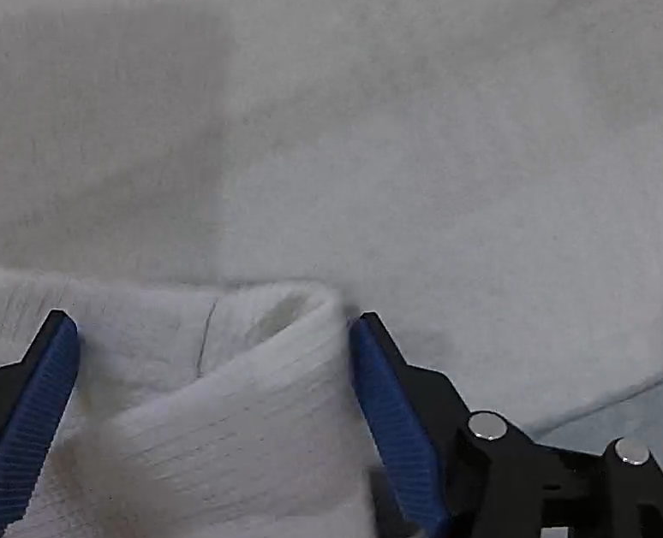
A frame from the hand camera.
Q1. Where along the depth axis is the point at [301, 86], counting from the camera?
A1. 12.4 centimetres

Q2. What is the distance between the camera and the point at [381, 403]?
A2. 11.0 centimetres

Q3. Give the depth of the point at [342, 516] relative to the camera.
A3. 13.4 centimetres

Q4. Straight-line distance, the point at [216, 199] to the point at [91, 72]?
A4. 4.7 centimetres

